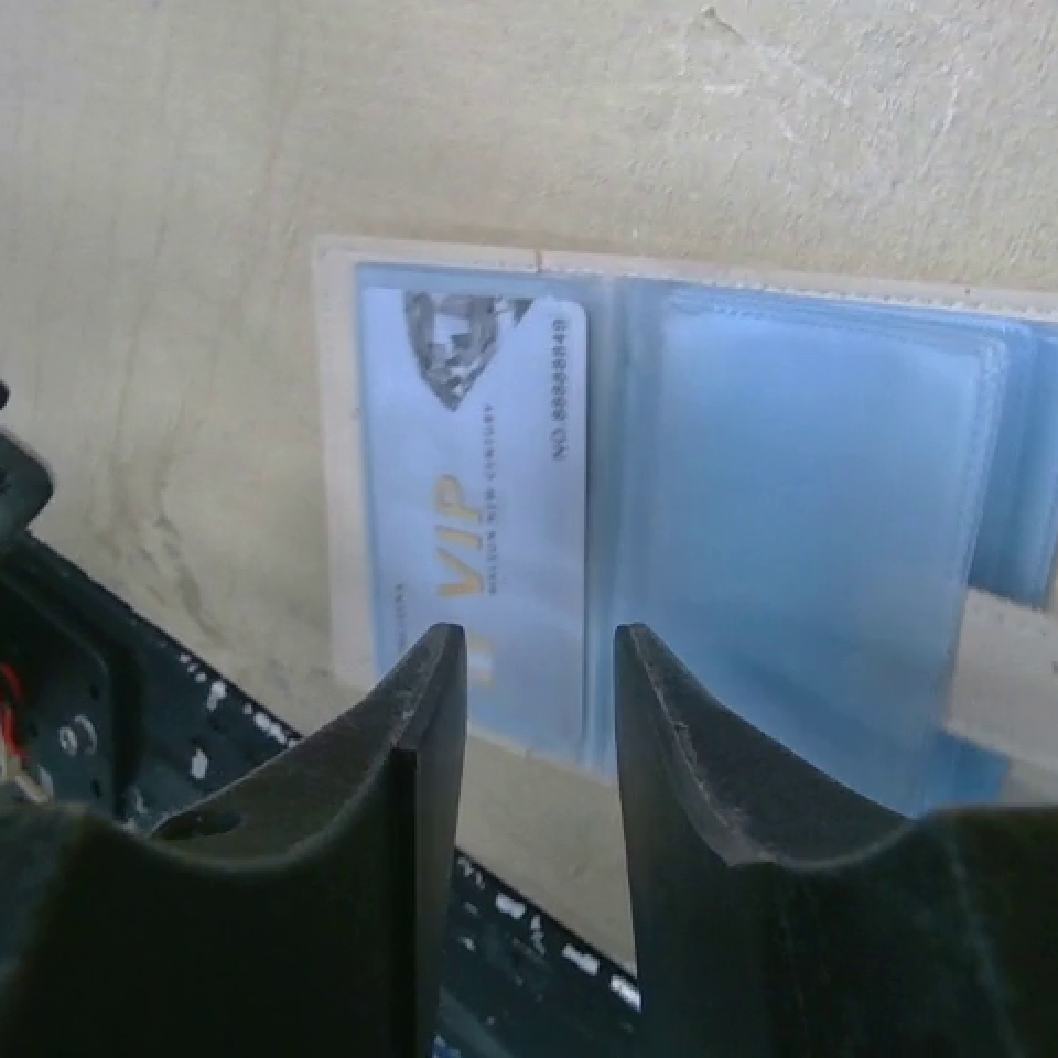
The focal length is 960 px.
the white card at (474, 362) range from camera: 18.3 cm.
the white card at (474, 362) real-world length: 8.4 cm.
